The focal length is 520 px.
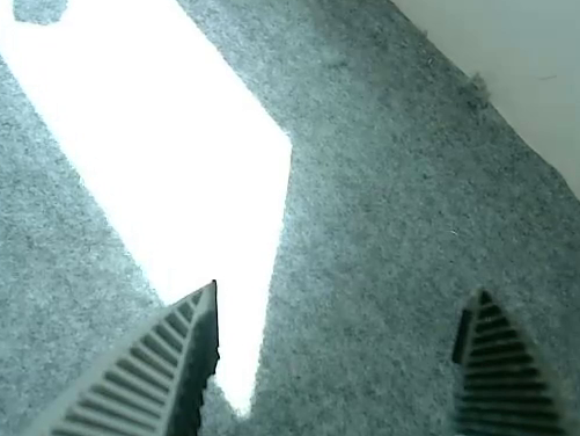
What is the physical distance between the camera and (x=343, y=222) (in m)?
0.354

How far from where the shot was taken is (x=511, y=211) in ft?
1.402

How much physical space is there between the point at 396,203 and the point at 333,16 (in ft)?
0.665

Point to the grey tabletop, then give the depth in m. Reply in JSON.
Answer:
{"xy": [395, 187], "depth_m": 0.392}

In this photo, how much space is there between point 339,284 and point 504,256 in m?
0.147

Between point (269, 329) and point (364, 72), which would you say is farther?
point (364, 72)

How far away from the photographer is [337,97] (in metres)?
0.424

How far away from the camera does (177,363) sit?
100mm

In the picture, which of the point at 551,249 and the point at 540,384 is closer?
the point at 540,384

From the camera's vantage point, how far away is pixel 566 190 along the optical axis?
46.4cm

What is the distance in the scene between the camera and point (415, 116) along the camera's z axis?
450 mm

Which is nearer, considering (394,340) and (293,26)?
(394,340)

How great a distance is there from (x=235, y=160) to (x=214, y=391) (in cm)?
15.2

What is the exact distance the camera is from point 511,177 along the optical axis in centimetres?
45.2

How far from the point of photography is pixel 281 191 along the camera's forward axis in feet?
1.138

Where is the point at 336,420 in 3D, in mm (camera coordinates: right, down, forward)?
(25, 107, 275)

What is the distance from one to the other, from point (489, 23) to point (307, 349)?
338 mm

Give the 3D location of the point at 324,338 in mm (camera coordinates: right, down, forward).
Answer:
(20, 69, 300)
